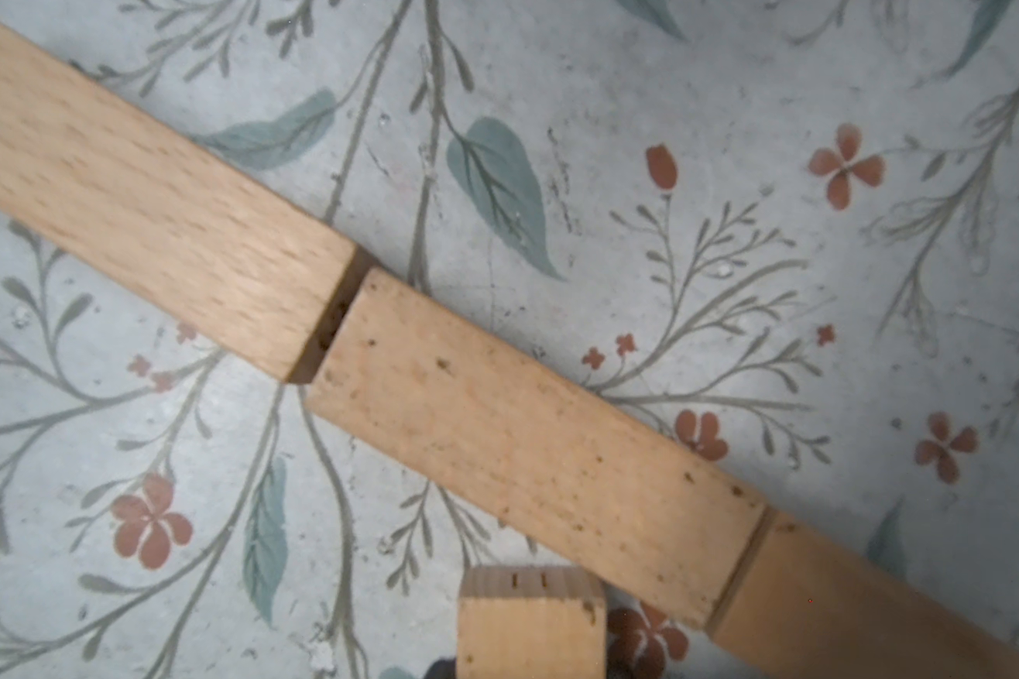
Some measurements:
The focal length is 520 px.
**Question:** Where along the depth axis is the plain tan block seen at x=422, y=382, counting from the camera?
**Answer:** I'd estimate 8.5 cm.

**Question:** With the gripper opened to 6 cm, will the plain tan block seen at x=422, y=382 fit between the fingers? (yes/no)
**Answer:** Yes

